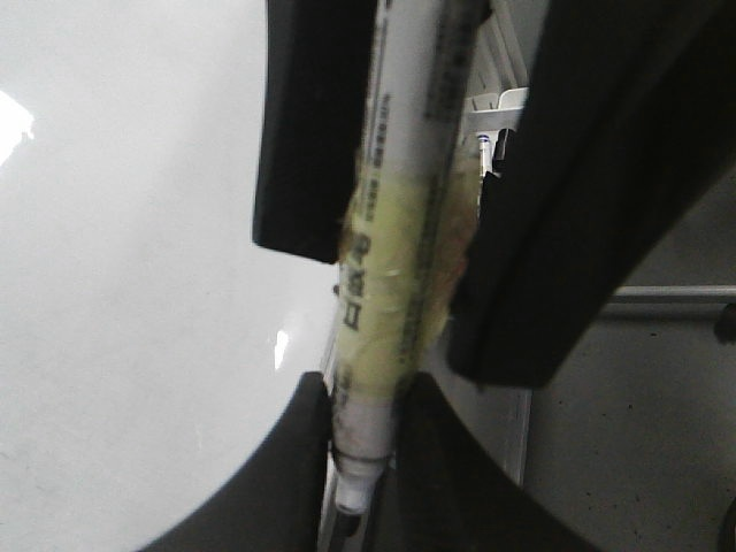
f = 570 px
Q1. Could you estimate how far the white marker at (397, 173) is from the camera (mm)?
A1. Roughly 77 millimeters.

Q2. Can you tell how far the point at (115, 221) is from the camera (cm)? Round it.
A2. Maybe 23 centimeters.

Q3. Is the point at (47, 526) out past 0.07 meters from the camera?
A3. yes

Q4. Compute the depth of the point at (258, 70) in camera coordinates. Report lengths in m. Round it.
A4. The depth is 0.29 meters.

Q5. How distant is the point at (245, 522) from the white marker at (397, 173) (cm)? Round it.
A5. They're about 5 centimeters apart.

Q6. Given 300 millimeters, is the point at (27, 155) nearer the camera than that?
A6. yes

